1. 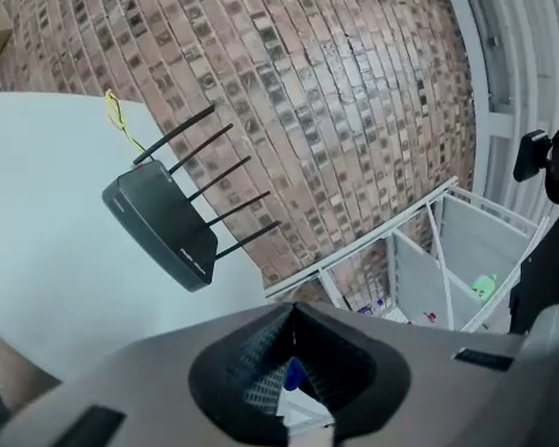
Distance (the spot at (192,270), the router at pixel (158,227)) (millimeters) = 103
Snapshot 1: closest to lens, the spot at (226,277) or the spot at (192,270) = spot at (192,270)
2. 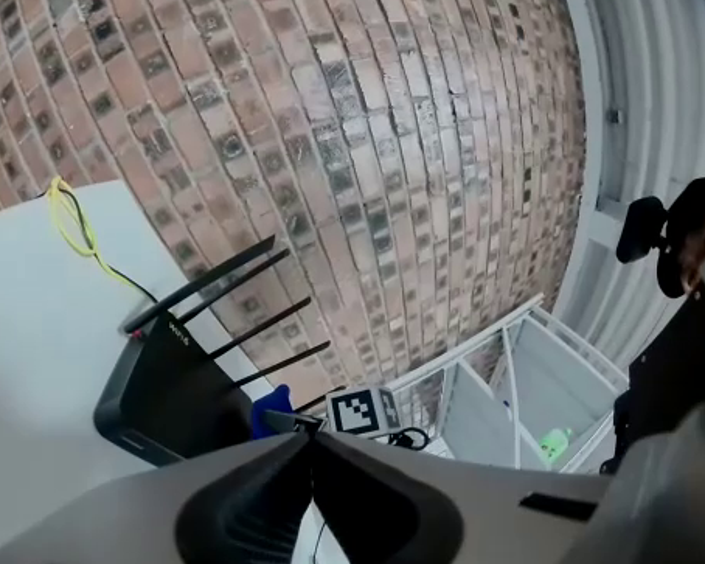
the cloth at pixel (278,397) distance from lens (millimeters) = 351
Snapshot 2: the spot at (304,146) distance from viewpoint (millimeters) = 467
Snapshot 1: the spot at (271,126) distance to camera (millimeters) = 610
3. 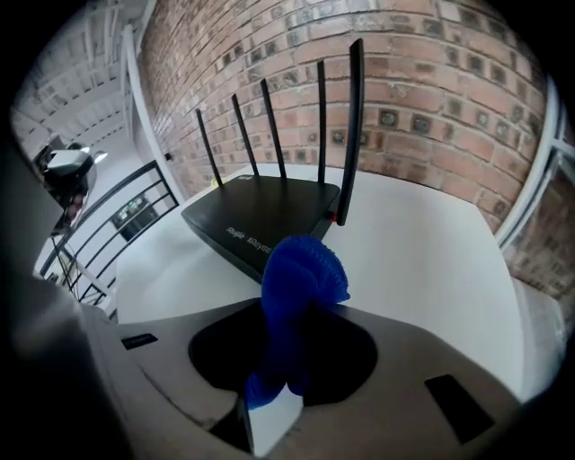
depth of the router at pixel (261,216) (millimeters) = 184
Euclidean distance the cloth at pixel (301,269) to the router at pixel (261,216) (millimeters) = 111
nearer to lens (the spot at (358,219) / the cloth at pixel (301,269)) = cloth at pixel (301,269)
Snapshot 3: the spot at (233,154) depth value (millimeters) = 648
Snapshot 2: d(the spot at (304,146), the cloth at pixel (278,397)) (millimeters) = 500
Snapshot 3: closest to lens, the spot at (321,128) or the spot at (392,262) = spot at (392,262)
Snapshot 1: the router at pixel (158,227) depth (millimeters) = 298
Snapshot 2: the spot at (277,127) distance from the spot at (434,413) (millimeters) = 1690
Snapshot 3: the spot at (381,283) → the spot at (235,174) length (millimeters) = 577
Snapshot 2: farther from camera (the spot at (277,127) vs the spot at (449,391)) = spot at (449,391)
